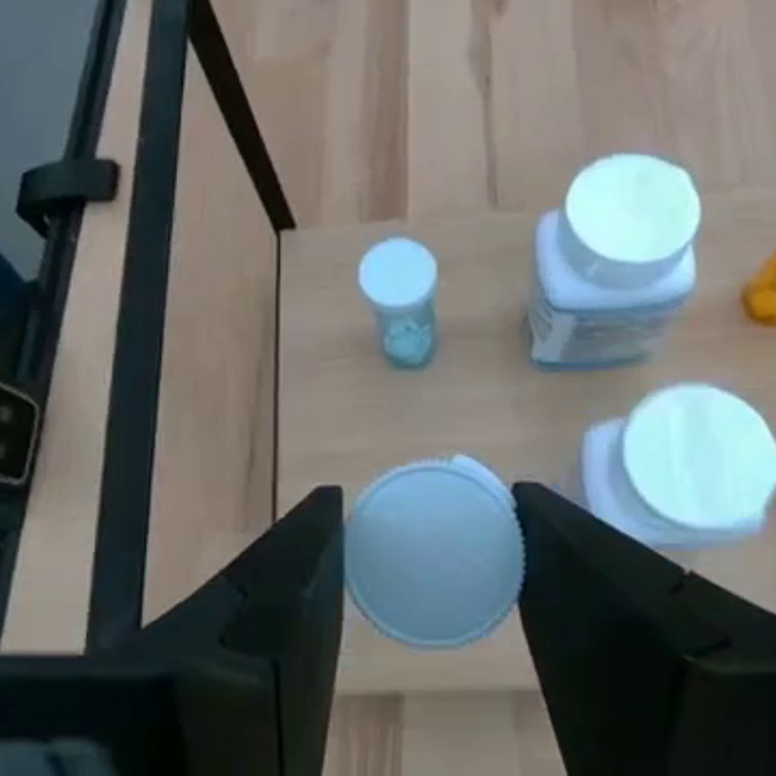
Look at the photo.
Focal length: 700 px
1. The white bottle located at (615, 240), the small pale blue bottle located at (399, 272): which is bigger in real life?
white bottle
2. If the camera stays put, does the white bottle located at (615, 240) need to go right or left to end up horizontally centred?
left
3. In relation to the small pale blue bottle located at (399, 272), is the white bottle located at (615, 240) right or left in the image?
right
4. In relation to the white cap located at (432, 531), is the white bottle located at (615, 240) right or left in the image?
right
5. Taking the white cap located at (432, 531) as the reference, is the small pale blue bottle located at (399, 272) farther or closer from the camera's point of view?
farther
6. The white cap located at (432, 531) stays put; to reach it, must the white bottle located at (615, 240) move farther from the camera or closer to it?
closer
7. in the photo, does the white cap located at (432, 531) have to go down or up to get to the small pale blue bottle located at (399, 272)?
up
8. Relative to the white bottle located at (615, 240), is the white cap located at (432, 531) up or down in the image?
down
